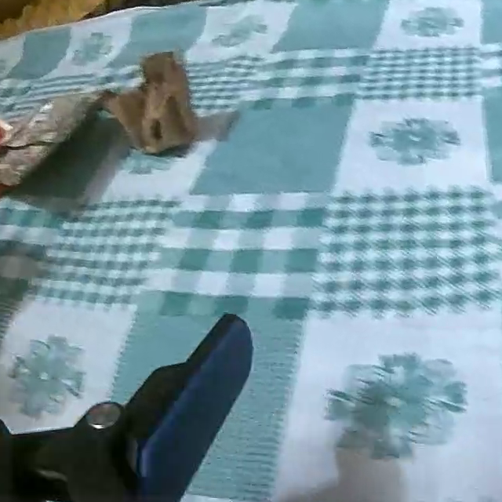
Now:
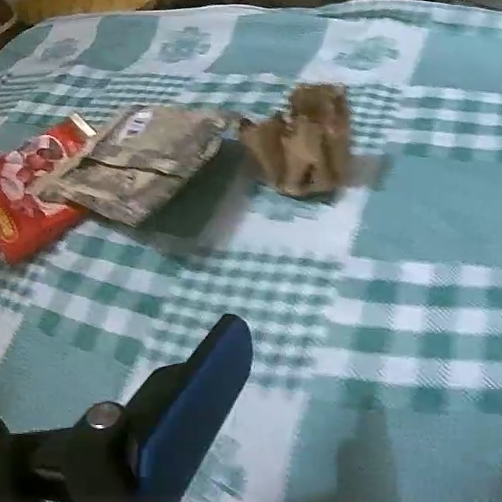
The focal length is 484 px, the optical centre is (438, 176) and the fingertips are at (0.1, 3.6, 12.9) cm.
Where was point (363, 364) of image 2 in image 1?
[183, 279]
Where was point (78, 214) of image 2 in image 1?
out of view
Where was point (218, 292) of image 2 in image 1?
[86, 236]
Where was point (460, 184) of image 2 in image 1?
[296, 127]
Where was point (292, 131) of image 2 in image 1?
[146, 97]
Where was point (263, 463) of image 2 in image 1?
[98, 365]
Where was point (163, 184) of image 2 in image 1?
[45, 151]
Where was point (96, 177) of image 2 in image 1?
[5, 158]
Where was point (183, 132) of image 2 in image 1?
[67, 111]
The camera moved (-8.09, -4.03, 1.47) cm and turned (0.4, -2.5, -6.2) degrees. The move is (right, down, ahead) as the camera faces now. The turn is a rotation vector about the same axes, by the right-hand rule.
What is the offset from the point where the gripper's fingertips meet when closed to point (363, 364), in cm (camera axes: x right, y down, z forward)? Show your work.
Same point in image 1: (183, 279)
Lens distortion: too large to triangulate
Estimated depth ≈ 18.4 cm
Right of the camera ≈ -3.1 cm
Down from the camera ≈ 7.6 cm
Offset = (right, down, depth) - fingertips = (-3.1, 7.6, 18.4) - (0.1, 3.6, 12.9) = (-3.2, 4.0, 5.5) cm
Would closing now pinch that exact spot? no
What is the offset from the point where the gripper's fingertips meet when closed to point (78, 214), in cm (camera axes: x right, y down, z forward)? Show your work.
Same point in image 1: out of view, so can't triangulate
Estimated depth ≈ 21.4 cm
Right of the camera ≈ -20.1 cm
Down from the camera ≈ 2.1 cm
Offset = (right, down, depth) - fingertips = (-20.1, 2.1, 21.4) - (0.1, 3.6, 12.9) = (-20.2, -1.5, 8.5) cm
Would closing now pinch that exact spot? no
